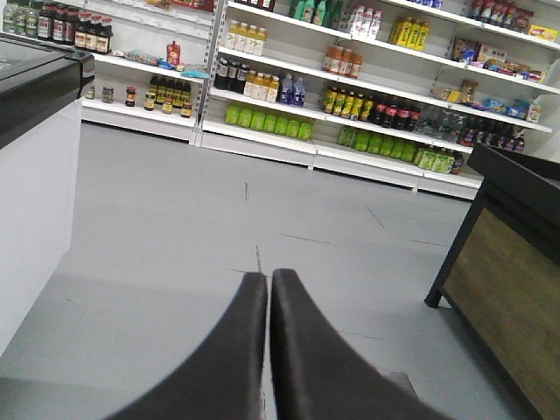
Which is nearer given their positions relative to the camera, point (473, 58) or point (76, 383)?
point (76, 383)

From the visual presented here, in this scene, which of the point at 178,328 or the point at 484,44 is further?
the point at 484,44

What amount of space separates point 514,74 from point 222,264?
2.799 metres

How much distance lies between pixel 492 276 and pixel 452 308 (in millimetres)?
258

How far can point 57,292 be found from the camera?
1.442 m

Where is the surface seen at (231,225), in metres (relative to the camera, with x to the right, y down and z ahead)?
(-0.195, 0.167, 2.182)

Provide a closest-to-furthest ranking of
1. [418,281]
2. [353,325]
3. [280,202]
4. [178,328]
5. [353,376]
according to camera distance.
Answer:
[353,376], [178,328], [353,325], [418,281], [280,202]

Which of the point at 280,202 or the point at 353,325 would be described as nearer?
the point at 353,325

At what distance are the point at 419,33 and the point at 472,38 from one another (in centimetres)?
57.5

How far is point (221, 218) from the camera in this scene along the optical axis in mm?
2226

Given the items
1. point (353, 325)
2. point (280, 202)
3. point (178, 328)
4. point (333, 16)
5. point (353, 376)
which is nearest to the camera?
point (353, 376)

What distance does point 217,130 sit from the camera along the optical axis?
3.172 m

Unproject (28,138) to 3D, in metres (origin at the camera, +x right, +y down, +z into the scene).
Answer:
(-0.405, -0.090, 0.731)

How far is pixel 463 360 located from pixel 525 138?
2.907 meters

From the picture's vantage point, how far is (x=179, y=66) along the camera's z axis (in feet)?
10.369

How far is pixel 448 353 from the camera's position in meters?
1.676

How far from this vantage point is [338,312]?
1734mm

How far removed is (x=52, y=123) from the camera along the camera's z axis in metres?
0.839

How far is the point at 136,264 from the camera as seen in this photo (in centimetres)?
168.5

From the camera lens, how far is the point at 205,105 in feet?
11.097

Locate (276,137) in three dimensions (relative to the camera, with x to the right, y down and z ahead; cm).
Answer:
(5.3, -42.6, 337.2)

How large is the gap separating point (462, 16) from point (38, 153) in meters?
3.482

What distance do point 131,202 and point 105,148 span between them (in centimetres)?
72.6
